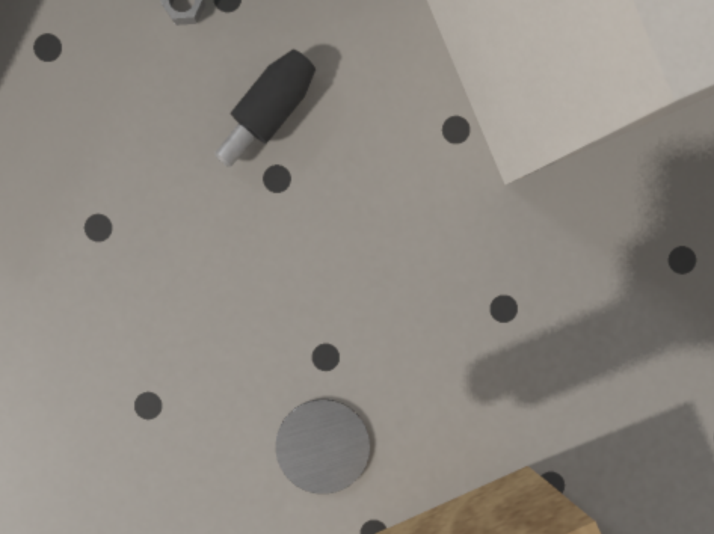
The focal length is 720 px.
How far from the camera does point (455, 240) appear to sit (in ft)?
0.638

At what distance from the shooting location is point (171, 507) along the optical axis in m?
0.187

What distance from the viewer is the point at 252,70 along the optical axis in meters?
0.192

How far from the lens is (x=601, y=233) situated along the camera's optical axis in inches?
7.76

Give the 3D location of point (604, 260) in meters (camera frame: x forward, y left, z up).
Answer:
(0.197, -0.066, 0.002)

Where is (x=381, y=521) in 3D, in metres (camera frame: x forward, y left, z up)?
(0.191, -0.007, -0.069)

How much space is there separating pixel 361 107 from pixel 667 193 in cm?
8.5

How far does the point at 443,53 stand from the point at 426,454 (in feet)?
0.351

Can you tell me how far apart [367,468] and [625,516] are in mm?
71

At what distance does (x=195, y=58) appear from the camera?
19.1 cm

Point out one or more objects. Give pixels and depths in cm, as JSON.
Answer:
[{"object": "block", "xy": [603, 33], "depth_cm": 11.9}, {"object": "coin", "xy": [322, 447], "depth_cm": 18.9}, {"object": "plug", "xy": [267, 104], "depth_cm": 18.0}]

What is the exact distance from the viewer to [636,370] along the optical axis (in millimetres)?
197

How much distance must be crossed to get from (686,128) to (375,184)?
8.4cm

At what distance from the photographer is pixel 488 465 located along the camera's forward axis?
19.4 centimetres

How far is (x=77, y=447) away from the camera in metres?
0.186
